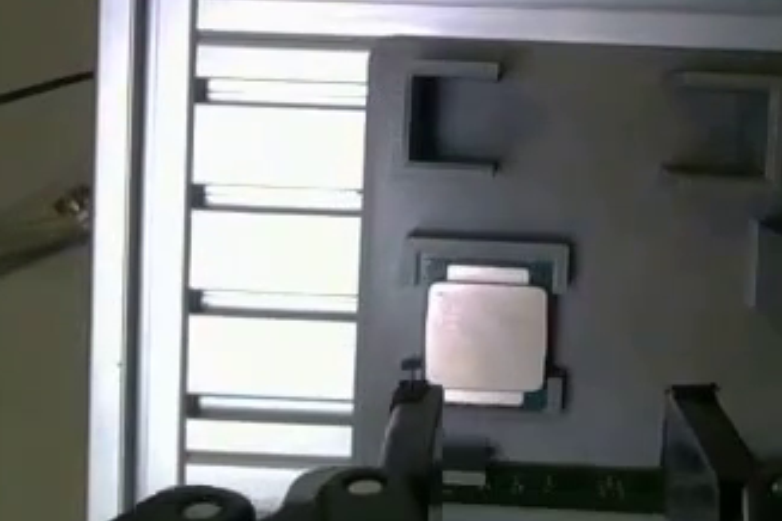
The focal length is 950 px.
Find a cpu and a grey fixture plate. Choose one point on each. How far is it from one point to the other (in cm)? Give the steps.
Cpu: at (486, 340), depth ≈ 33.0 cm
Grey fixture plate: at (673, 268), depth ≈ 34.4 cm
Difference in the image plane ≈ 7.2 cm
Depth difference = 34.4 - 33.0 = 1.4 cm
Distance = √(difference in the image plane² + depth difference²) = √(7.2² + 1.4²) = 7.3 cm
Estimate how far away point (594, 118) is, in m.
0.343
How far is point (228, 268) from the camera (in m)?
0.353
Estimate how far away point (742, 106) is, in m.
0.339
